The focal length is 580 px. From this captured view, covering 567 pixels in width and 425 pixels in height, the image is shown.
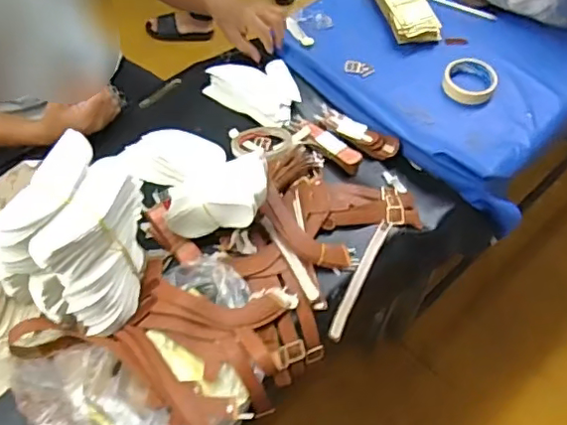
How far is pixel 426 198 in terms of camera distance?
0.914m

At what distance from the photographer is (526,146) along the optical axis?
3.050 feet

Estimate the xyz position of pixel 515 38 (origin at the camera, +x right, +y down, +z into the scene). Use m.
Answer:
(0.442, -0.332, 1.096)

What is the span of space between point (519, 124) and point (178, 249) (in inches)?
23.55

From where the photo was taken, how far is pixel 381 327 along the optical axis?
129.2 centimetres

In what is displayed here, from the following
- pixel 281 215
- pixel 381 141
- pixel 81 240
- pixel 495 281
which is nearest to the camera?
pixel 81 240

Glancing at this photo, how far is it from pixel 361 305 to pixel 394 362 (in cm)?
16.4

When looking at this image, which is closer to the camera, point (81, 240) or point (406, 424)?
point (81, 240)

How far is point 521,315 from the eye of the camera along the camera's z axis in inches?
61.38

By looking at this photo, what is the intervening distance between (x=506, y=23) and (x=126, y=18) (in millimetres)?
1328

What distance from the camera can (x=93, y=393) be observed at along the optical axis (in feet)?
2.110

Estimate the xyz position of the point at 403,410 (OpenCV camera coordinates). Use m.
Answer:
(0.294, 0.484, 1.411)

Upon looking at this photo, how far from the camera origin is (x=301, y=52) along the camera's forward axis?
103.2cm

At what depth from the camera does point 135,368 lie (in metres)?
0.695

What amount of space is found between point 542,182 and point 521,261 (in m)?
0.264

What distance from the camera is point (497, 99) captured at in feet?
3.303

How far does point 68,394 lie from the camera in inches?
25.62

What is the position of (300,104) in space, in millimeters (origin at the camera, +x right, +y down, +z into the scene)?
(29, -187, 1001)

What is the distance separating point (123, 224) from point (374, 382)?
0.900 meters

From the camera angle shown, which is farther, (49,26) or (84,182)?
(49,26)

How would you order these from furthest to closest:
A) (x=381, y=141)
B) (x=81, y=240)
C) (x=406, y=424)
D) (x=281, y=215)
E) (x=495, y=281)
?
(x=495, y=281) → (x=406, y=424) → (x=381, y=141) → (x=281, y=215) → (x=81, y=240)

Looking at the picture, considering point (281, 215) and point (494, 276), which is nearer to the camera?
point (281, 215)

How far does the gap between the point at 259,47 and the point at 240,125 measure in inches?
6.32
